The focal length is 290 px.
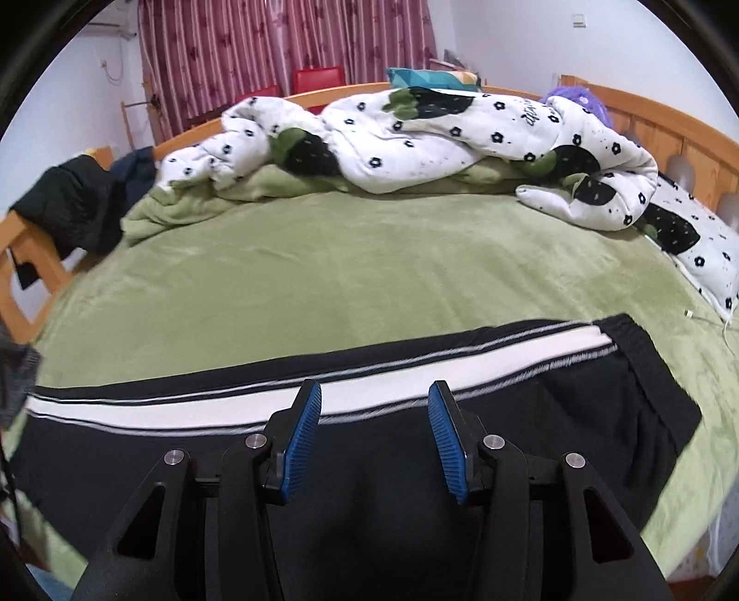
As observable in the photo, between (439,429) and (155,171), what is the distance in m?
1.19

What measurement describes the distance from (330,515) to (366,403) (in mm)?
91

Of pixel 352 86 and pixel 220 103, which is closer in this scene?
pixel 352 86

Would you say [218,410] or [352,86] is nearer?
[218,410]

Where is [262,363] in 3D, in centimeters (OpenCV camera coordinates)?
(-10.5, 4.5, 24.8)

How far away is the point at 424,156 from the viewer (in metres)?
0.50

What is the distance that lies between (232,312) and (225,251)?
0.614 feet

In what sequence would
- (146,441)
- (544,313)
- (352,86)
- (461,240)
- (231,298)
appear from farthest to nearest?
(352,86)
(461,240)
(231,298)
(544,313)
(146,441)

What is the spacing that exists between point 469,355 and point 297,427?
17.6 centimetres

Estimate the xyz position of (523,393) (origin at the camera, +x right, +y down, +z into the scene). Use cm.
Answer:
(11.5, 6.1, 19.3)

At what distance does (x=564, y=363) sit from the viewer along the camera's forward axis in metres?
0.19

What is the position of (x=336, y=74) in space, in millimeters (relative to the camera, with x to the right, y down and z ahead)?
(-275, -1700, 1472)

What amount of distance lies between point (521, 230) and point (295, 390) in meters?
0.42

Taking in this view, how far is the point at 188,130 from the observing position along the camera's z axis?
5.099ft

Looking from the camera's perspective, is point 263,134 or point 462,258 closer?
point 462,258

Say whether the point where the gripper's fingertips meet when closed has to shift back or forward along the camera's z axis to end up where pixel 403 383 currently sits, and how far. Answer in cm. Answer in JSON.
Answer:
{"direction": "forward", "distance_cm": 9.3}

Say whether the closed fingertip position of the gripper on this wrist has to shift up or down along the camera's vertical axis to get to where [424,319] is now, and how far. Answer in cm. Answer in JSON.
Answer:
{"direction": "up", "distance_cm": 3.1}

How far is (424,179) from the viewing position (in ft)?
1.71

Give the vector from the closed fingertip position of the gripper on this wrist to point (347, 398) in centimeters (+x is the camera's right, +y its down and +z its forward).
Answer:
(-2.3, 3.0, 9.0)

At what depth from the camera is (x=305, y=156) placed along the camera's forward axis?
54.8cm

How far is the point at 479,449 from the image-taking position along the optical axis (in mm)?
76

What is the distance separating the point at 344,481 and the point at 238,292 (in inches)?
11.65

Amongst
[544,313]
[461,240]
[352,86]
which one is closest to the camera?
[544,313]

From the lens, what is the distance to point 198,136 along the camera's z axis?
711 mm

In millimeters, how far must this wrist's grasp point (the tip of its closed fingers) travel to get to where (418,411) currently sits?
89

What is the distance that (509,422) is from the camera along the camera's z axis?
18.1 cm

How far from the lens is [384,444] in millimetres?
190
